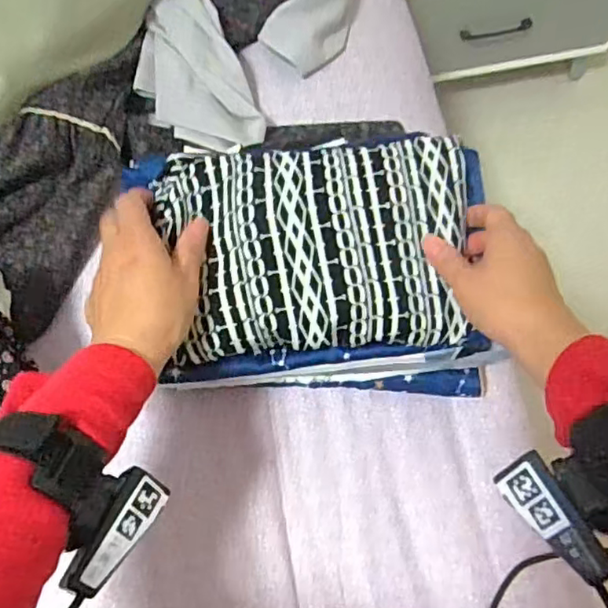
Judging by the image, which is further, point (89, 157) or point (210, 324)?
point (89, 157)

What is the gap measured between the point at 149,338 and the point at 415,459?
261mm

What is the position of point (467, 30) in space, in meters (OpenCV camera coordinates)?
(0.282, -0.471, 1.056)

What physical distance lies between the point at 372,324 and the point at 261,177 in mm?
131

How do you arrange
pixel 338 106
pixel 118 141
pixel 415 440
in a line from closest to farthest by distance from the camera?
pixel 415 440, pixel 118 141, pixel 338 106

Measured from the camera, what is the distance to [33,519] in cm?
28.7

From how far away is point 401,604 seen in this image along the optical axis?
470 millimetres

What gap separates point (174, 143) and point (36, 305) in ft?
0.68

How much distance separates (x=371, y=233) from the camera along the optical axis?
1.408 ft

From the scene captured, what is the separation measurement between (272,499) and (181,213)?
9.58 inches

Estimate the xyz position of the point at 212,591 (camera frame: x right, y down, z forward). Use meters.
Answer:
(-0.070, 0.220, 0.471)

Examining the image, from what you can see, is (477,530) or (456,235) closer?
(456,235)

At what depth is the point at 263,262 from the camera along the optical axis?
422mm

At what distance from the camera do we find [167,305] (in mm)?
385

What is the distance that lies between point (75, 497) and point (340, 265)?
221mm

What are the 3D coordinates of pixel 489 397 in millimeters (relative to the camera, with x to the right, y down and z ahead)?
(162, 82, 534)

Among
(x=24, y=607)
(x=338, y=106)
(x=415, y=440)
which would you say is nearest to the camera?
(x=24, y=607)

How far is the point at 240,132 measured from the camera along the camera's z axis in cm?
60.2

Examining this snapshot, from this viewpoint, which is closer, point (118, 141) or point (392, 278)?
point (392, 278)

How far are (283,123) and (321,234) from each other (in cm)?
24.7

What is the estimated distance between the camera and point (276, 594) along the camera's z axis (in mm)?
472

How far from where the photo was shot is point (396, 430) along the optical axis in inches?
20.68

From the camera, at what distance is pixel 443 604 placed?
0.47m
